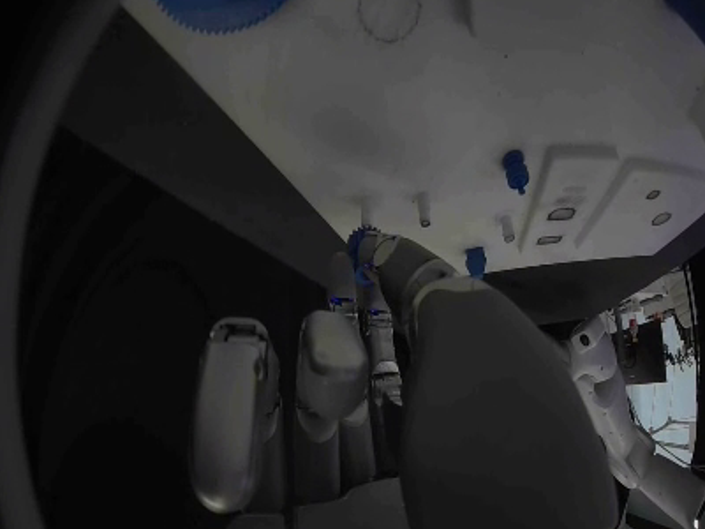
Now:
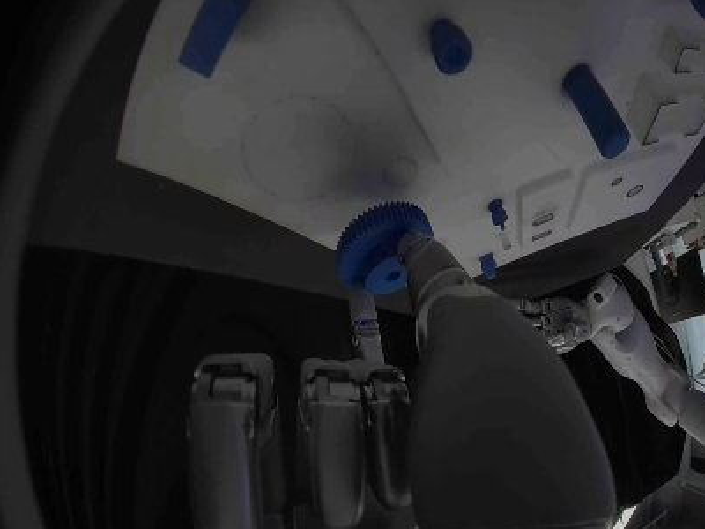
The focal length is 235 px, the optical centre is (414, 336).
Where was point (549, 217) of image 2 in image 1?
[568, 213]
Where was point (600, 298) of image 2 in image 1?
[586, 341]
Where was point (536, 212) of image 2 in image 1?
[559, 197]
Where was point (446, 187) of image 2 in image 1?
[459, 88]
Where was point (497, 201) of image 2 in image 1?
[517, 155]
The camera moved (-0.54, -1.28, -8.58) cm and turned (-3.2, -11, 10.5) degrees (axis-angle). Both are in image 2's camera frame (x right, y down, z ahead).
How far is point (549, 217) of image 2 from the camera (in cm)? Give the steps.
In image 1: (568, 213)
Lens distortion: too large to triangulate
Depth by eye ≈ 21.6 cm
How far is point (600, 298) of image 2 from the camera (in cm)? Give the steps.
In image 1: (586, 341)
Lens distortion: too large to triangulate
Depth by eye ≈ 36.2 cm
